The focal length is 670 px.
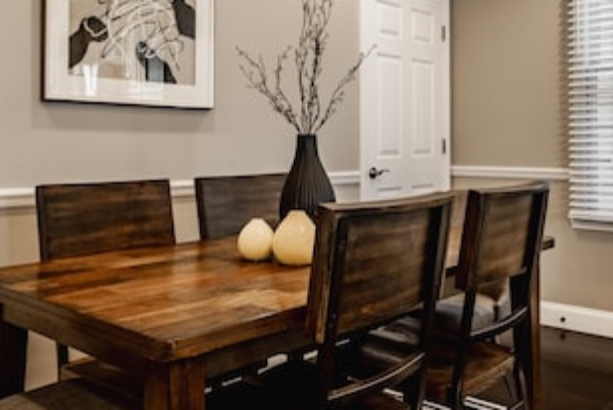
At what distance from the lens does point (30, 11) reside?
2.39m

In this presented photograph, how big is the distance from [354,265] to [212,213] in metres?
1.24

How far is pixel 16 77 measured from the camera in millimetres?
2390

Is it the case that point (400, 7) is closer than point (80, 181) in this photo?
No

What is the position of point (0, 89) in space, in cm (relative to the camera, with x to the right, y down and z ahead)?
(-108, -41, 235)

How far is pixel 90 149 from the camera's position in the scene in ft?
8.63

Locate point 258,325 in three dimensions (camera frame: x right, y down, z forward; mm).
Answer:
(-96, 239, 1384)

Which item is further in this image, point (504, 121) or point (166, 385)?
point (504, 121)

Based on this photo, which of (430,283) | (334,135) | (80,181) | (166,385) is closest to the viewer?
(166,385)

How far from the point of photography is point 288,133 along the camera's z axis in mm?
3424

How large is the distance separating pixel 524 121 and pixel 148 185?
2.68 m

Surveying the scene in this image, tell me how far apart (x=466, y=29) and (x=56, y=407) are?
364 centimetres

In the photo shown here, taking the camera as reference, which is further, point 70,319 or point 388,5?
point 388,5

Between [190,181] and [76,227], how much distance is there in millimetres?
878

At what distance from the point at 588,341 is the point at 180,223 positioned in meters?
2.40

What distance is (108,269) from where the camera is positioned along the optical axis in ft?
6.19

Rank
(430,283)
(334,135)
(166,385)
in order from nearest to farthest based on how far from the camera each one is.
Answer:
(166,385)
(430,283)
(334,135)

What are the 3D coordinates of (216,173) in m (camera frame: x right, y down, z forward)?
(-0.41, -0.15, 3.10)

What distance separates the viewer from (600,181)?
385 centimetres

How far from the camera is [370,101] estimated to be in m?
3.91

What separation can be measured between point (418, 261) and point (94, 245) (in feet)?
3.70

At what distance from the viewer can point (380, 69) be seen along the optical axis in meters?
3.97

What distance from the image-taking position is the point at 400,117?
413cm
